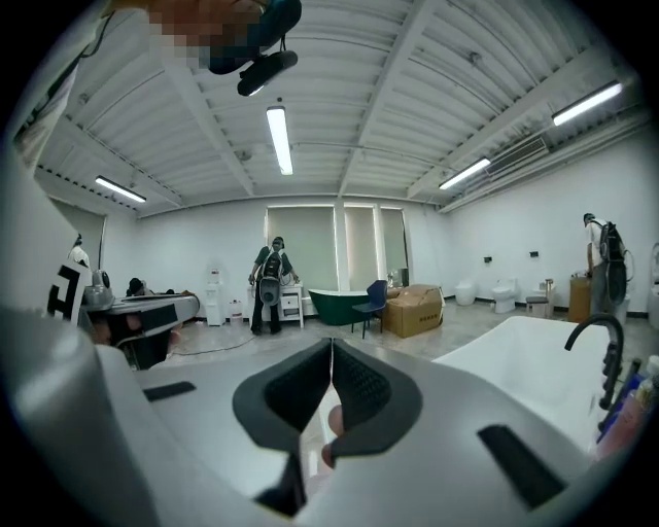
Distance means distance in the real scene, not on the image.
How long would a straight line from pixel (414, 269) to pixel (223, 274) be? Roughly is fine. That's roughly 4.7 meters.
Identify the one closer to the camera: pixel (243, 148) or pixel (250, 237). It's pixel (243, 148).
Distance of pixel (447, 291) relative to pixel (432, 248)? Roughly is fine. 1.4 meters
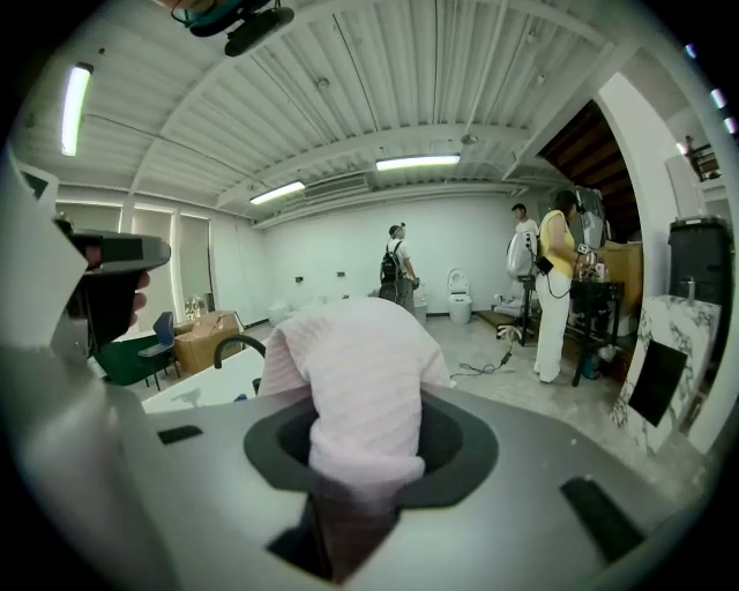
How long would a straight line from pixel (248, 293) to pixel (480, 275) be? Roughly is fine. That's roughly 5.6 meters.
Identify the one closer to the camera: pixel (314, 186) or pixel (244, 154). It's pixel (244, 154).
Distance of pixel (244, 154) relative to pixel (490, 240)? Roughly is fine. 4.8 meters
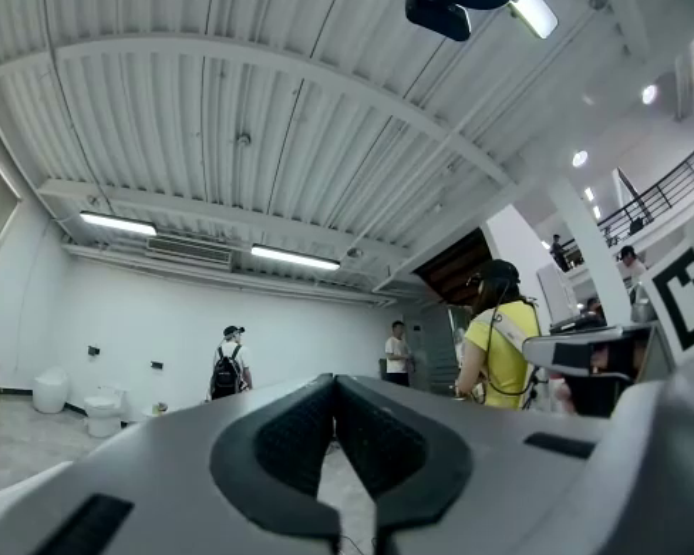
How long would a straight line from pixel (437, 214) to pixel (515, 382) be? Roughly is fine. That's roughly 2.3 meters.
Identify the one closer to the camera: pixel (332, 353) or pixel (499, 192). It's pixel (499, 192).
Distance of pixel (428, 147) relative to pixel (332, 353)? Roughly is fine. 3.6 meters
